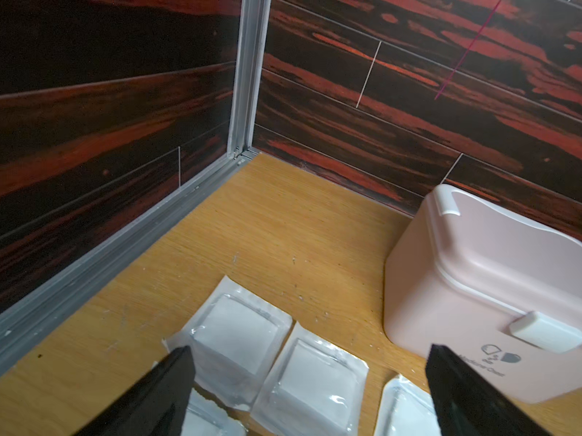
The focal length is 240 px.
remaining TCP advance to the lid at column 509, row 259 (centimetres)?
13.0
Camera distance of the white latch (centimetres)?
21.8
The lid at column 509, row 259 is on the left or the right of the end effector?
right
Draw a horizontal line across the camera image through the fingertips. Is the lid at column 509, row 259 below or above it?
above
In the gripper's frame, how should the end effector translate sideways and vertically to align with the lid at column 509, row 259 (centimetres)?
right: 19.4, then down: 4.8
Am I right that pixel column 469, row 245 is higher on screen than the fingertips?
yes
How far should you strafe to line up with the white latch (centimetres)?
right: 20.8
